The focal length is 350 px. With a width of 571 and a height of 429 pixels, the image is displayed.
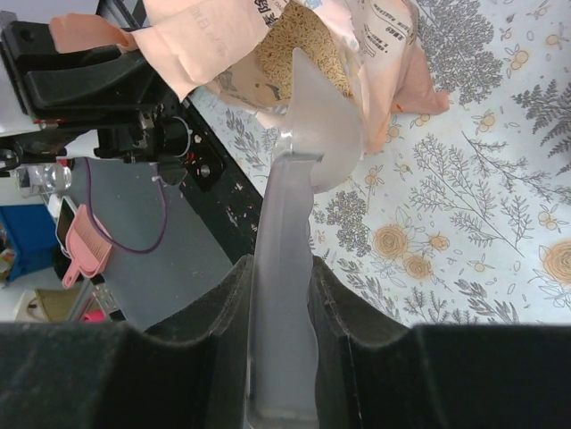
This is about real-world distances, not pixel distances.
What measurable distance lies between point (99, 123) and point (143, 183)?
0.420 meters

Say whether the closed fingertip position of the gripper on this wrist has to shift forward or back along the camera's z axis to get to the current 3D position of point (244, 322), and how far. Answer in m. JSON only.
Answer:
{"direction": "back", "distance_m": 0.049}

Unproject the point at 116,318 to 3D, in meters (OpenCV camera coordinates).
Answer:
(-0.396, 0.234, 0.814)

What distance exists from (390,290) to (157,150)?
380 mm

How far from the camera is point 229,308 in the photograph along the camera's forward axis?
0.089 meters

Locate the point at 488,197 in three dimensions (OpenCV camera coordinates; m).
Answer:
(0.206, -0.021, 0.353)

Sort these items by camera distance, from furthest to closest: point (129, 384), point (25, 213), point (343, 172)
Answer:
point (25, 213), point (343, 172), point (129, 384)

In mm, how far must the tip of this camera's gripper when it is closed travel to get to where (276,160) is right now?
45

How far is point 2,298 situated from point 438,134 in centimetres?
241.1

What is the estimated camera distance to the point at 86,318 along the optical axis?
2.934ft

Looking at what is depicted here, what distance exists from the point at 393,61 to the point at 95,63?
0.233 m

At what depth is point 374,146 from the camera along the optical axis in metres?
0.292

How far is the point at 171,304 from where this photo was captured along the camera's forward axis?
68.7 cm

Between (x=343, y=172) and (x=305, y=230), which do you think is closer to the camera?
(x=305, y=230)

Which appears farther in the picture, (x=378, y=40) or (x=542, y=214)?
(x=542, y=214)

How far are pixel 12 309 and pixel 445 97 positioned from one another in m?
2.371

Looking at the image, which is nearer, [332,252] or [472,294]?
[472,294]

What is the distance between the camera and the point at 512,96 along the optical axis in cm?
32.9

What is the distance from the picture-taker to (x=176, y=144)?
553mm

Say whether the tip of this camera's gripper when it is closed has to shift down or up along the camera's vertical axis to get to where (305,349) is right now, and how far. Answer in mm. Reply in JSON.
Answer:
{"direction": "down", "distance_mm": 25}

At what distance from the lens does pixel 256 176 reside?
51.7 centimetres

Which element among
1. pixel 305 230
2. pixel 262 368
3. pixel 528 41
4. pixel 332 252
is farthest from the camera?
pixel 332 252

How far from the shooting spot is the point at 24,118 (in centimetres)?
23.9

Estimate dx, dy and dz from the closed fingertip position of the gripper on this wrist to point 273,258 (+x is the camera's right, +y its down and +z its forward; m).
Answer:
(-0.003, -0.004, -0.020)

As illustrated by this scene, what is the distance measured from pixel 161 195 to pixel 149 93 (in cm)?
38.9

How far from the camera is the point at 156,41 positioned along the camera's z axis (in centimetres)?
21.7

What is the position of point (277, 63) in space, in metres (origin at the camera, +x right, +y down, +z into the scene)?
(-0.009, -0.170, 0.382)
